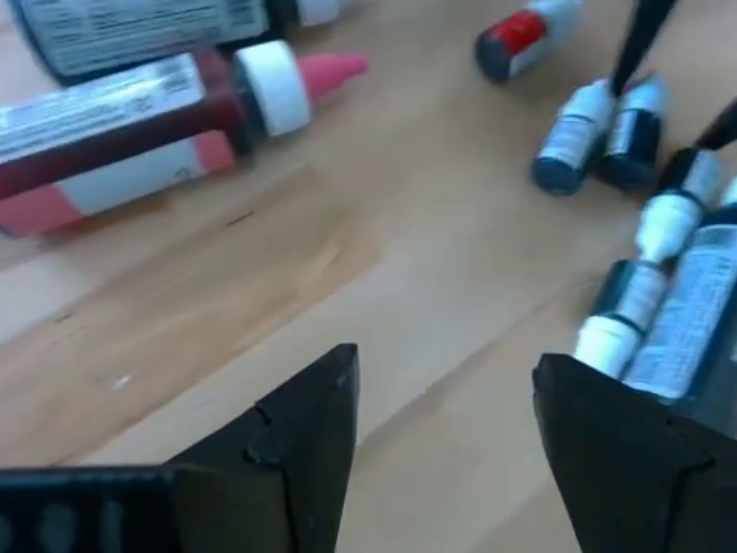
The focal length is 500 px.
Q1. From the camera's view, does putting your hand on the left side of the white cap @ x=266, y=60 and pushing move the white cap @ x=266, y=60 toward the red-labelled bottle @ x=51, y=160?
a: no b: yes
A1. a

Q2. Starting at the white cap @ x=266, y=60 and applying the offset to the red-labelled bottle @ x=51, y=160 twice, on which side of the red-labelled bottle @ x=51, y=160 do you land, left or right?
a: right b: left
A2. b

